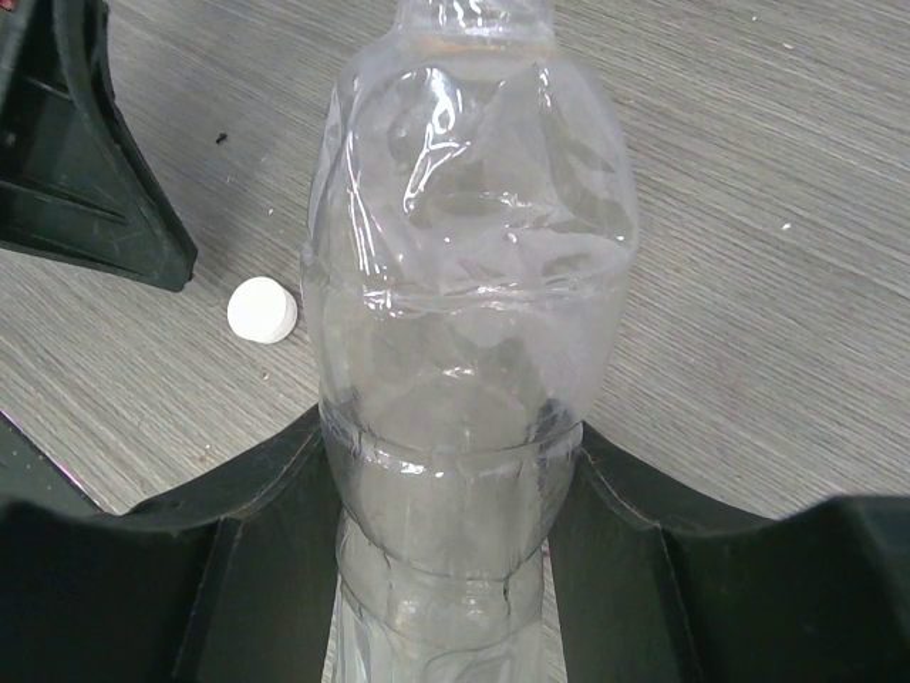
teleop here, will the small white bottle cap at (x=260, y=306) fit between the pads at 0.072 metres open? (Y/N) Y
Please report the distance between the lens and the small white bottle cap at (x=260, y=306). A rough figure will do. around 27 centimetres
